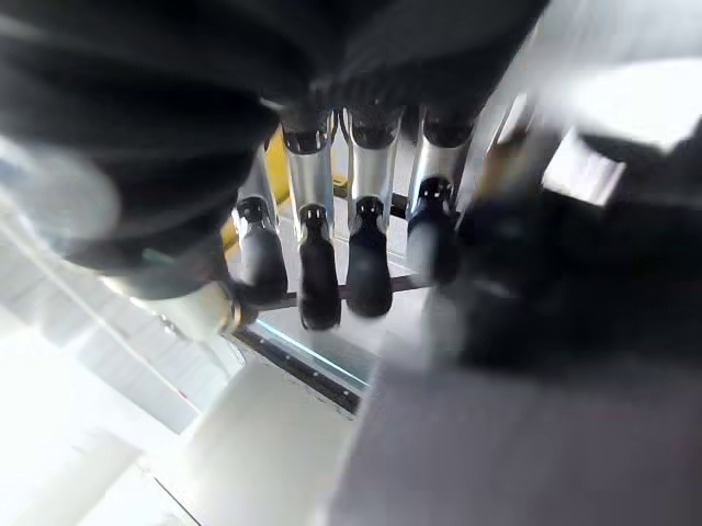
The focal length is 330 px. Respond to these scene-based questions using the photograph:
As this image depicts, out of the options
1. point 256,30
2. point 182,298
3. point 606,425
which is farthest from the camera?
point 606,425

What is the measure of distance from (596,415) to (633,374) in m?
0.017

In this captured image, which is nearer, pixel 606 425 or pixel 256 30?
pixel 256 30

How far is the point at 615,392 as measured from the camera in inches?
4.08

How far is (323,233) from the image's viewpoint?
127 mm

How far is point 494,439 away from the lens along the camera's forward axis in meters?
0.103

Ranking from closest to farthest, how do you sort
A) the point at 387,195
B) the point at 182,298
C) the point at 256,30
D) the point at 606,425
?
1. the point at 256,30
2. the point at 182,298
3. the point at 606,425
4. the point at 387,195

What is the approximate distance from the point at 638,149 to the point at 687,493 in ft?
0.480

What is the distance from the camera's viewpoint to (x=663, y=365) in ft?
0.359

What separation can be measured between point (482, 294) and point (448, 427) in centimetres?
6.9

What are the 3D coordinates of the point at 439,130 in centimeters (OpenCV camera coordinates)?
(3.2, -4.6, 10.8)

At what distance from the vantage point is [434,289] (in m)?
0.166

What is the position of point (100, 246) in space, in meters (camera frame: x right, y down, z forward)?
(-0.038, -0.004, 0.053)

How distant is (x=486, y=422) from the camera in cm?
10.8

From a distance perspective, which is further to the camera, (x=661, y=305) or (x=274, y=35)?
(x=661, y=305)

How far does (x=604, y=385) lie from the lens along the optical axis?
10.4cm

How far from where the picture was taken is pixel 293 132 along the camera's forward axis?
0.367 feet

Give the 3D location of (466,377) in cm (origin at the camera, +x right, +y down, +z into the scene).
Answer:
(4.5, 3.7, 11.9)

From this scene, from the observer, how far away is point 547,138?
0.177 m

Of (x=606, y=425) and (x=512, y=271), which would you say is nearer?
(x=606, y=425)

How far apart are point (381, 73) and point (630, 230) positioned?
17.3 cm

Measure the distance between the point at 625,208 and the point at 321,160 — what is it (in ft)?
0.521

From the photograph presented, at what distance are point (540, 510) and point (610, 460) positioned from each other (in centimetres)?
2.6
